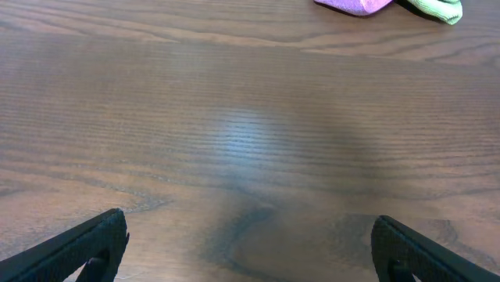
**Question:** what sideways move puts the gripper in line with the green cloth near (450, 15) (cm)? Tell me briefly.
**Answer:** Something like 24.8 cm to the right.

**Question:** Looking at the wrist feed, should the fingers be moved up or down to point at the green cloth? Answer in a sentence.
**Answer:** Move the hand up.

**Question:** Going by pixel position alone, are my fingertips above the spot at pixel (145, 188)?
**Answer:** No.

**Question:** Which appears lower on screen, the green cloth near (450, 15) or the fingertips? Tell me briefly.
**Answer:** In the shot, the fingertips appear lower than the green cloth near (450, 15).

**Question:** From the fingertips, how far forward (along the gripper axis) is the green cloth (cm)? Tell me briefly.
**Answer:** Close to 27.5 cm.

